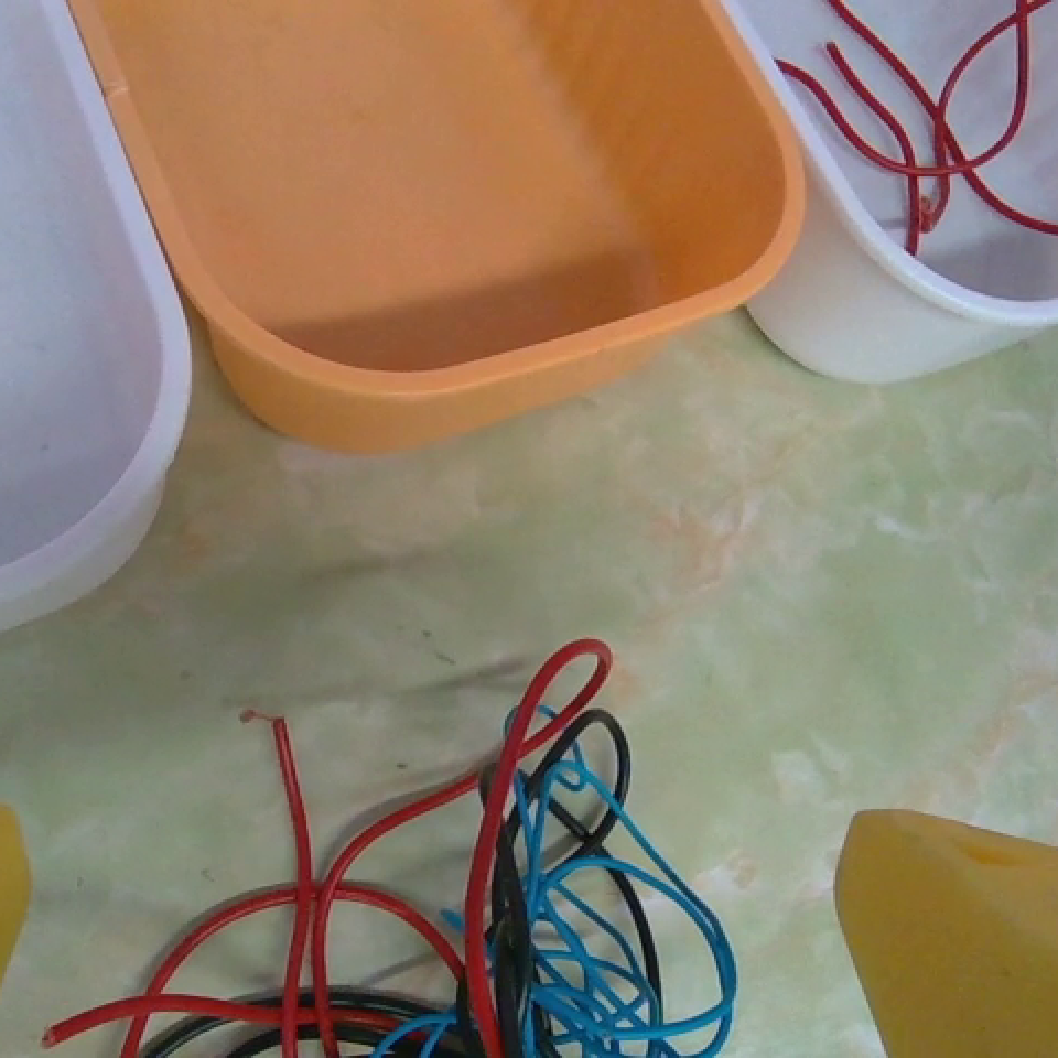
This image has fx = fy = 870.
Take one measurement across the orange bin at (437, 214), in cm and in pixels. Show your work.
True size ≈ 15.3 cm
Edges: (157, 225), (796, 225)
Size in pixels = 796 − 157 = 639 px
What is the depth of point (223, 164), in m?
0.262
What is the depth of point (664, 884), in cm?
22.0
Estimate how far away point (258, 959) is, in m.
0.201
